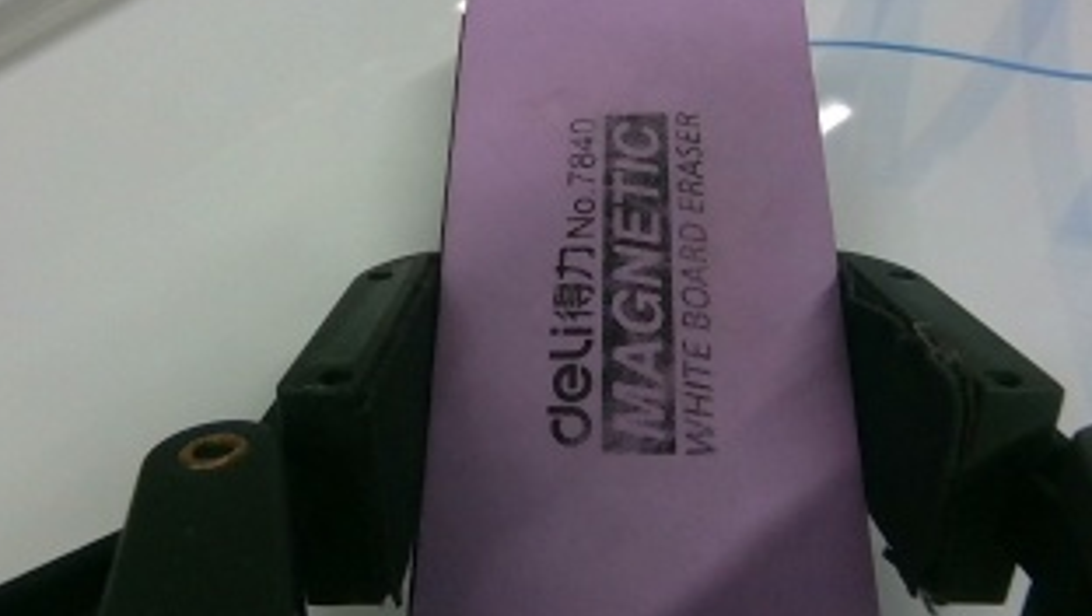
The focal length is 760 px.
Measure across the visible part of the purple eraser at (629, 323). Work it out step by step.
Physical size ≈ 4.4 cm
Opposite edges: (439, 323), (838, 323)
Size in the image = 838 - 439 = 399 px
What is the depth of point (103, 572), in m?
0.063
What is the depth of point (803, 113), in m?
0.092
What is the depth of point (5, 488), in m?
0.122
